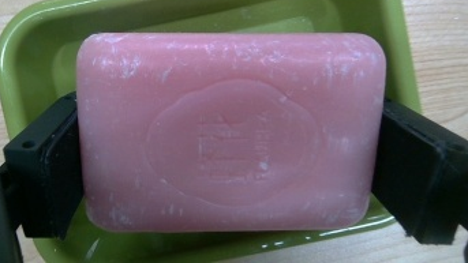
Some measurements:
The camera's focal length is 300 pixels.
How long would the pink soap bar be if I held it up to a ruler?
Estimated 7.4 cm.
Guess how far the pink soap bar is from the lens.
Roughly 7.1 cm from the viewpoint.
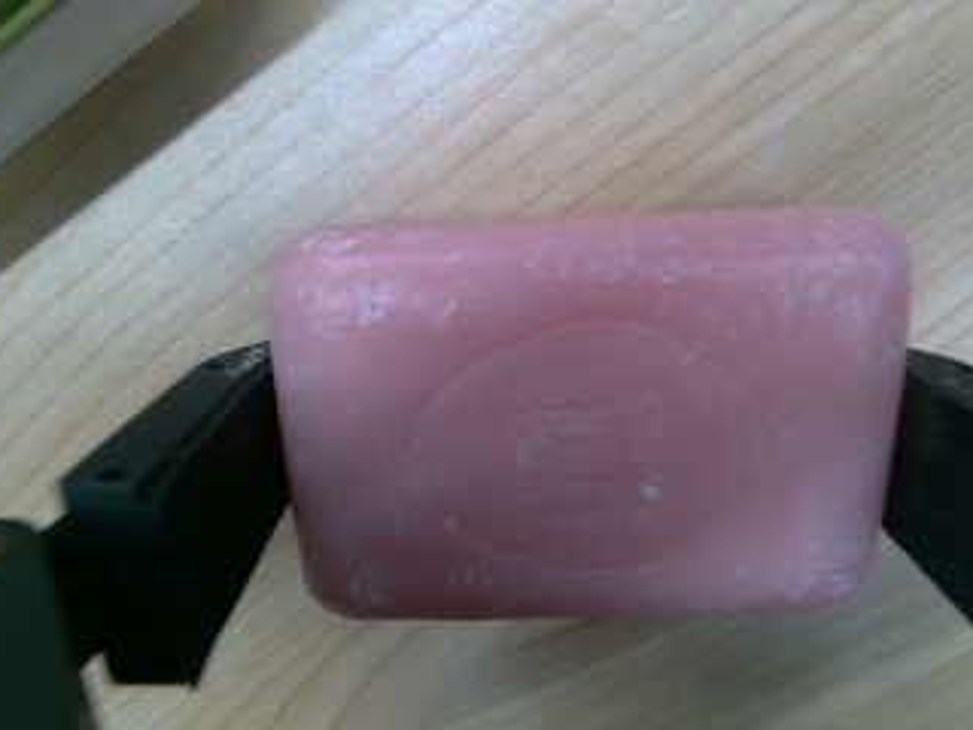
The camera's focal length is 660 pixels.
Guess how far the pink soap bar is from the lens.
Roughly 6.9 cm from the viewpoint.
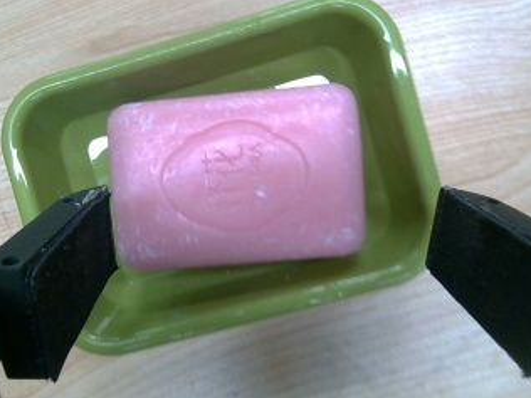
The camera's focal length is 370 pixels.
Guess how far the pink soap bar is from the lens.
Roughly 10.5 cm from the viewpoint.
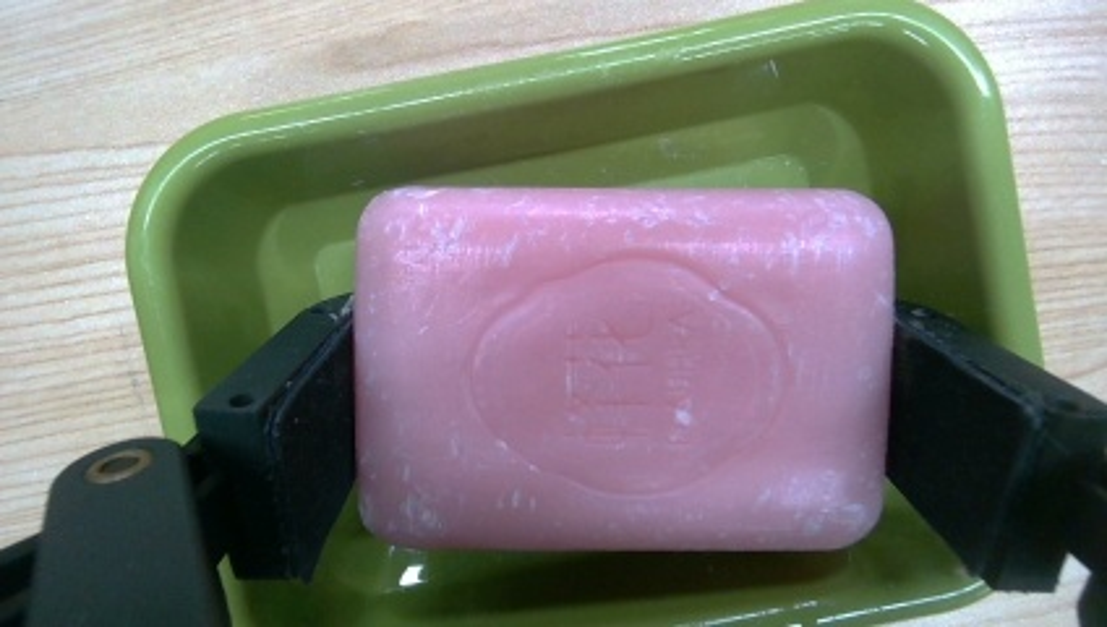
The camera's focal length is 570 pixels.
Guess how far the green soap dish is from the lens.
Roughly 9.4 cm from the viewpoint.
